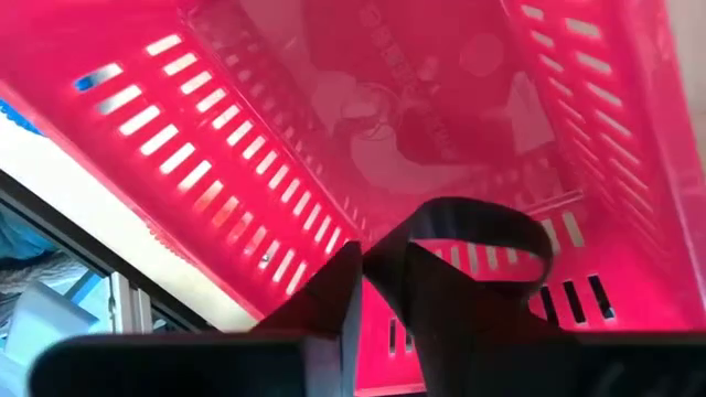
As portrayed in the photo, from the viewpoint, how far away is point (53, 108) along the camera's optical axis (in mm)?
84

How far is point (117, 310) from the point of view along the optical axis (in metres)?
0.222

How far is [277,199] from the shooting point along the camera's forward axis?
130mm

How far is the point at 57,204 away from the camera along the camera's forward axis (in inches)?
7.94

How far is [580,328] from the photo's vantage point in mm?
102

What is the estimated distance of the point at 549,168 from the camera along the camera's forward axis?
121mm

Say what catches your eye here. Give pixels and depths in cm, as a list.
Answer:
- red basket [276, 165]: 13.4 cm

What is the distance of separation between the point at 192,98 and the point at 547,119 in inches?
4.42

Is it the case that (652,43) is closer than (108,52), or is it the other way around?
(652,43)

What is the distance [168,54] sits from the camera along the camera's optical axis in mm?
112

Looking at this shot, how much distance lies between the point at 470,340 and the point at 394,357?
0.075 m

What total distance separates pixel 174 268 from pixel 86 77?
14.8 cm

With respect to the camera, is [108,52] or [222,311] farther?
[222,311]

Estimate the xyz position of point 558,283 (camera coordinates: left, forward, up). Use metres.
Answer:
(-0.065, 0.113, -0.027)

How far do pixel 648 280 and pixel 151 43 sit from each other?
156 mm

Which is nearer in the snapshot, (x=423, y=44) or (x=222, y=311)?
(x=423, y=44)

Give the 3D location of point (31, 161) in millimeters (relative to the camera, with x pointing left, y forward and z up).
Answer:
(164, 183, 18)

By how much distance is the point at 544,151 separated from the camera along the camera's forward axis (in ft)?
0.386
